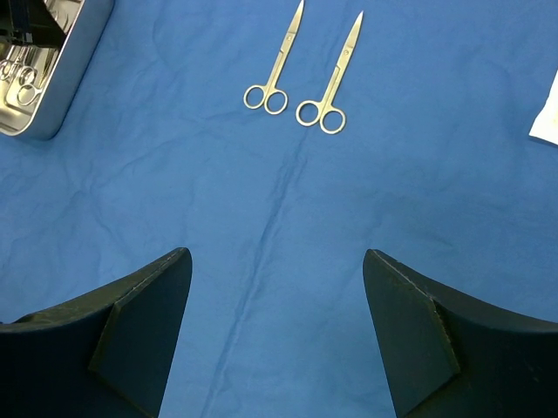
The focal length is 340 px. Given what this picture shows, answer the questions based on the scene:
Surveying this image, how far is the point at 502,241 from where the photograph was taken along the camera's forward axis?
299mm

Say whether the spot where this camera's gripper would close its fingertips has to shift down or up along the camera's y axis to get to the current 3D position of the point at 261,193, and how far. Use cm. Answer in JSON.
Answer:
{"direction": "up", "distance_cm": 3.4}

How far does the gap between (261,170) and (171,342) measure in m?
0.261

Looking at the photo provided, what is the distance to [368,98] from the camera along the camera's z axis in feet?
1.145

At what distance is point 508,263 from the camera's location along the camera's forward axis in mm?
295

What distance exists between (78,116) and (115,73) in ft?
0.244

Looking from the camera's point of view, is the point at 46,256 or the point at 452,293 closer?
the point at 452,293

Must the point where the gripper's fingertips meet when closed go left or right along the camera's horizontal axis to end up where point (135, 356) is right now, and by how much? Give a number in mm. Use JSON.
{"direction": "left", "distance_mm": 36}

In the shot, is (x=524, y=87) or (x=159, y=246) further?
(x=159, y=246)

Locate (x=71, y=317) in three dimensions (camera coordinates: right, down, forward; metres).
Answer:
(-0.045, 0.024, 0.073)

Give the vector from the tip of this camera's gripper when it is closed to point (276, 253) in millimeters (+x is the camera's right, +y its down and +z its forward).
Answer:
(2, 28, 201)

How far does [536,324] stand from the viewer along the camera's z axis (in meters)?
0.068

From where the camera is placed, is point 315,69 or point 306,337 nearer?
point 306,337

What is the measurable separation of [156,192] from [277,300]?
7.33 inches

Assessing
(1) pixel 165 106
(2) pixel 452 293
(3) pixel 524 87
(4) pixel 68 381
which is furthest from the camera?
(1) pixel 165 106

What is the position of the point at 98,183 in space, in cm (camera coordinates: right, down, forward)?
(-21.9, -3.0, 41.9)

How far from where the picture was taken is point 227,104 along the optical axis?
0.390 m

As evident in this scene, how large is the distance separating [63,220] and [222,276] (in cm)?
22.7

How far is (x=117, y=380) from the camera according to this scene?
83 mm

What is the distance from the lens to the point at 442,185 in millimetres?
319

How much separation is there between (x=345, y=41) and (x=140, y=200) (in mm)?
290

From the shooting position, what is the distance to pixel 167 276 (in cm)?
11.9

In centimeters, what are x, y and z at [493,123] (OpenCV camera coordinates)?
(20.0, -7.8, 31.5)

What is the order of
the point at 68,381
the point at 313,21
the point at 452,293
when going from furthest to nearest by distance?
1. the point at 313,21
2. the point at 452,293
3. the point at 68,381

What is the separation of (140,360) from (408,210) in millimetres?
282

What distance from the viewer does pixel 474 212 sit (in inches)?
12.13

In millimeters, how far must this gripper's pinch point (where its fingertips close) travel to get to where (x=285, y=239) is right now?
202
